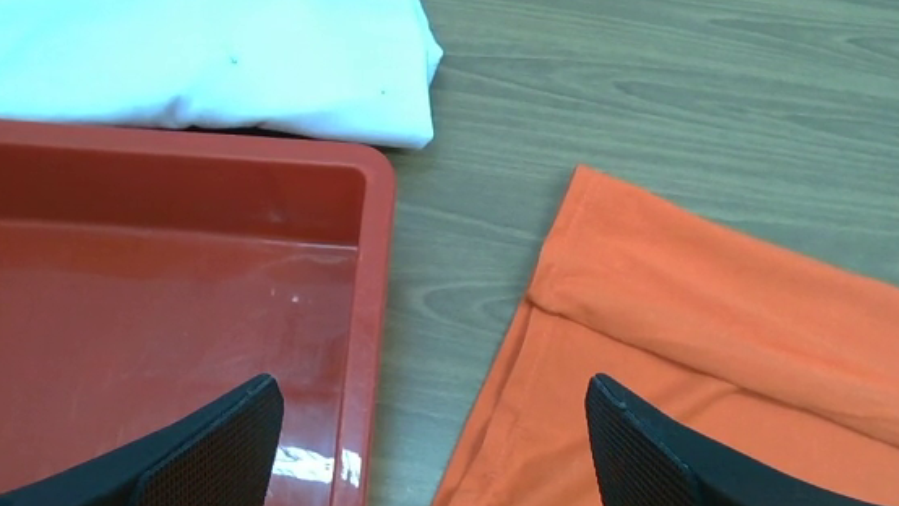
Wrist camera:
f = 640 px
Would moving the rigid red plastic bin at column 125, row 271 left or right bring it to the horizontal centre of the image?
Right.
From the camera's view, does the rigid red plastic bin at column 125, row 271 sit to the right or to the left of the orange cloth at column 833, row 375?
Left.
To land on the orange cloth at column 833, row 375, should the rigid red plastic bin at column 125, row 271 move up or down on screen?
Down.
